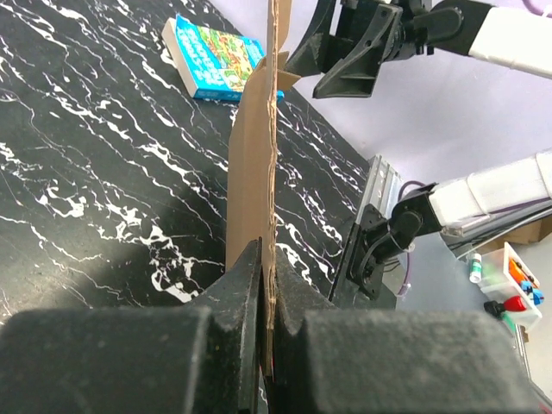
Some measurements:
[INFO] depth reading for point (200, 259): 396 millimetres
[INFO] point (312, 322)-point (355, 187) closer to camera: Point (312, 322)
[INFO] point (487, 92) → point (215, 240) length: 607 millimetres
[INFO] point (213, 204) distance from viewpoint: 445 millimetres
[INFO] point (215, 240) z-depth: 420 millimetres
[INFO] additional distance point (487, 92) beyond point (70, 153): 293 millimetres
